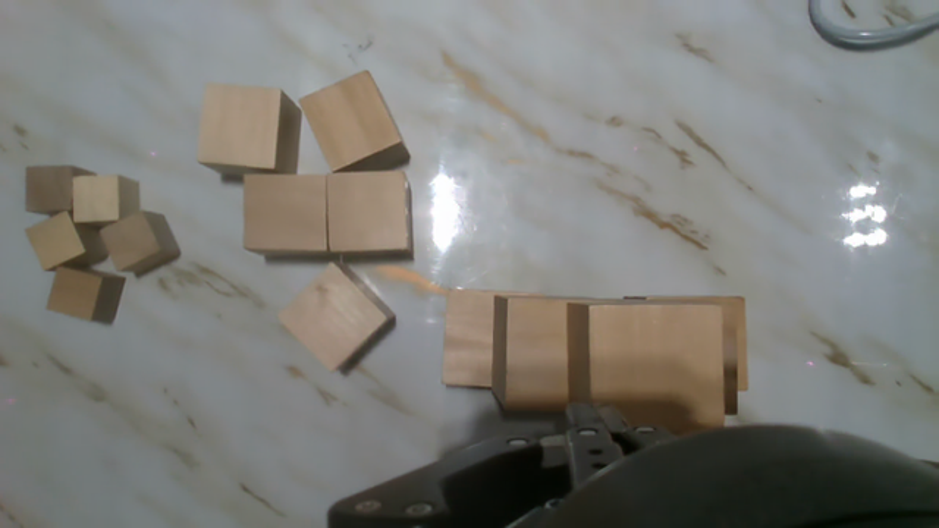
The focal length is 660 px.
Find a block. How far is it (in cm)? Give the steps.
Position in the image: (346, 112)
Edges: (334, 85), (373, 170)
Size in the image = sqrt((373 - 334)^2 + (170 - 85)^2) = 94 px
True size: about 5.8 cm
Distance = focal length * true size / size in the image = 660 * 5.8 / 94 = 40.7 cm
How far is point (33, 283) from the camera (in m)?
0.450
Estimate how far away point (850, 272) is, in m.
0.469
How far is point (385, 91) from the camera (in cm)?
46.4
